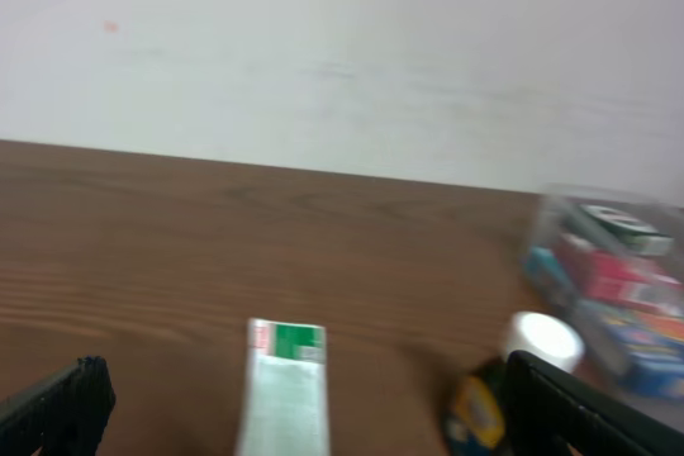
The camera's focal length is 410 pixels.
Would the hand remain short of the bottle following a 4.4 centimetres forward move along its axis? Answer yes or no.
yes
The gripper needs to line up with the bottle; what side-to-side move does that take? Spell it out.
thirteen centimetres to the right
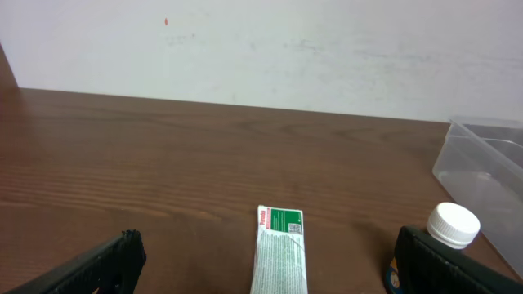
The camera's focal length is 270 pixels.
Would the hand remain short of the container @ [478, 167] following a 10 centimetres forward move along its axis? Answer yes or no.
yes
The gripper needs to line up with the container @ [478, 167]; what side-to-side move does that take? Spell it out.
twenty-eight centimetres to the right
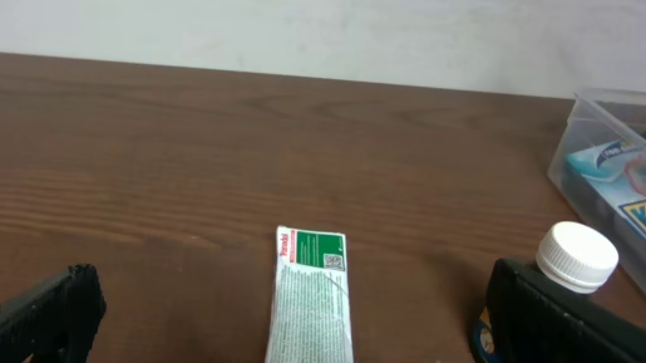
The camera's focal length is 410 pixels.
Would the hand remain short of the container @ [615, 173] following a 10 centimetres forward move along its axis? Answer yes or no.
yes
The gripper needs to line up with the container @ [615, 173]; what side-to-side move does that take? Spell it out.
twenty-eight centimetres to the right
